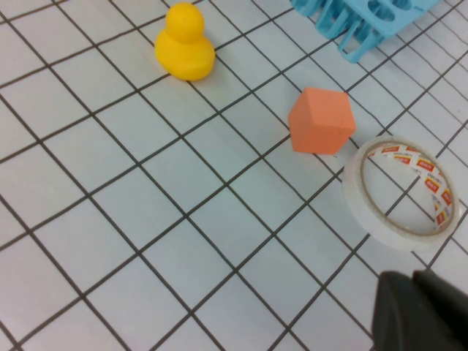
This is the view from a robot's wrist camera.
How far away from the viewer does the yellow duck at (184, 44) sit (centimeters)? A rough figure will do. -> About 33cm.
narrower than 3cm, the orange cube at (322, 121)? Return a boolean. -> False
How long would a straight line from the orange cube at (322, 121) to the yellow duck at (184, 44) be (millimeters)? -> About 118mm.
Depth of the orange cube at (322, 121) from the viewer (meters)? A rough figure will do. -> About 0.32m.
